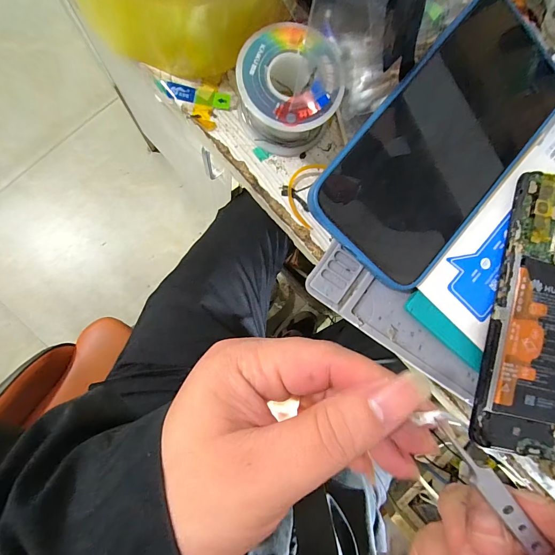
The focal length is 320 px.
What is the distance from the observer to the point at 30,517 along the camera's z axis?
0.357ft

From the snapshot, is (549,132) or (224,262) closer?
(549,132)

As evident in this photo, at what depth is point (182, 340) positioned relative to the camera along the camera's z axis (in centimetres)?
39.7

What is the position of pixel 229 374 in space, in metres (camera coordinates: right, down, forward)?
(-0.019, 0.038, 0.125)

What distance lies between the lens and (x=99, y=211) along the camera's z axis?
0.899 meters

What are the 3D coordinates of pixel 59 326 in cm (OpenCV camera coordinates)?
(-59.8, 13.6, 87.0)

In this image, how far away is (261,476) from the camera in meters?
0.105

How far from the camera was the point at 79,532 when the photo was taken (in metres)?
0.109

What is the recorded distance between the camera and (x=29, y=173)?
86.5 centimetres

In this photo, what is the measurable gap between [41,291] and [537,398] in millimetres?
1012

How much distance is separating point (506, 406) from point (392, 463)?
0.278 ft

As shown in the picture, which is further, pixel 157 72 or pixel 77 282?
pixel 77 282

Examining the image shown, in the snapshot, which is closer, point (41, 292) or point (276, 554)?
point (276, 554)

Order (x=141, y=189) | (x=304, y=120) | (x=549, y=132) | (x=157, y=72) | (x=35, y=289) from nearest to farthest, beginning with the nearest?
(x=304, y=120) → (x=157, y=72) → (x=549, y=132) → (x=35, y=289) → (x=141, y=189)

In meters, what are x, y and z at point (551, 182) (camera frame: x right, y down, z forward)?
(0.159, -0.055, 0.184)

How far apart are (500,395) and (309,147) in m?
0.179

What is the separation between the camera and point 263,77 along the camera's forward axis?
0.157 meters

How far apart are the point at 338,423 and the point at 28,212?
1034 mm

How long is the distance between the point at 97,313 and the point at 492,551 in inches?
37.90

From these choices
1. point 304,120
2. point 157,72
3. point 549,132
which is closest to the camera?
point 304,120

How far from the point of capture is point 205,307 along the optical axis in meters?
0.406

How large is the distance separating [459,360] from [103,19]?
1.360 meters
